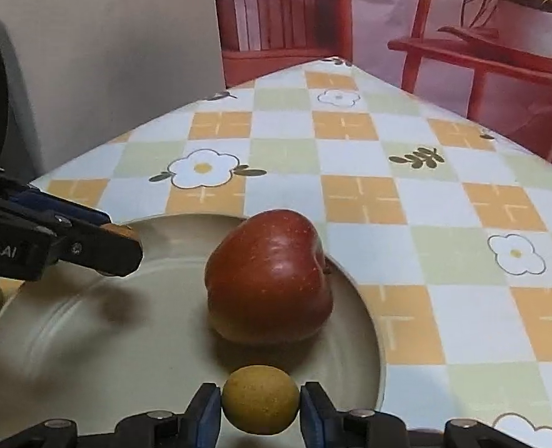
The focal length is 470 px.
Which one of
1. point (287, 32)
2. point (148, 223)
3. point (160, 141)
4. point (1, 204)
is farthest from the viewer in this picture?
point (287, 32)

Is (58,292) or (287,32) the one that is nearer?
(58,292)

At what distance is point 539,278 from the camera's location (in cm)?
26.0

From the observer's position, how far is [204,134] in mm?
399

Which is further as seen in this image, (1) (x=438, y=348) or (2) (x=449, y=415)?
(1) (x=438, y=348)

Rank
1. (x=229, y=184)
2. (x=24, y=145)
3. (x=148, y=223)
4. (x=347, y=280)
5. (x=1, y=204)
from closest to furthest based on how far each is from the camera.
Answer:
(x=1, y=204)
(x=347, y=280)
(x=148, y=223)
(x=229, y=184)
(x=24, y=145)

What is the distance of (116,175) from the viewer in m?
0.358

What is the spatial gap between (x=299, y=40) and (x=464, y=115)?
32.3 centimetres

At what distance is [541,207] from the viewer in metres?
0.317

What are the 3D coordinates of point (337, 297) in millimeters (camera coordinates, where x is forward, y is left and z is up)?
(223, -30, -35)

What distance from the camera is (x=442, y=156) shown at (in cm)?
36.9

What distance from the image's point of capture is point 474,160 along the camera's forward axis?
1.198 feet

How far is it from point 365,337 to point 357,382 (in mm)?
21

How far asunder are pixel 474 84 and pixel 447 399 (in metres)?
0.687

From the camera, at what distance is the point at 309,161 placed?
36.1 cm

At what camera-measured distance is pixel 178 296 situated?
9.73 inches

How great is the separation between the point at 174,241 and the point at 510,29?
696 mm

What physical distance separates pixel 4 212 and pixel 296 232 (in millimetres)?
119

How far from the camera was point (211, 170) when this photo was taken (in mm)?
354

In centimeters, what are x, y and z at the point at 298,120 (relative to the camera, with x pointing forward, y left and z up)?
(41.4, -2.0, 9.3)

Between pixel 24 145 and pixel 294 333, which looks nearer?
pixel 294 333

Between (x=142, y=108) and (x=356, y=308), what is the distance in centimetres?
105.5

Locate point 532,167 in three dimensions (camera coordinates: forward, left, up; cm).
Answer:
(36.3, -22.4, 5.5)
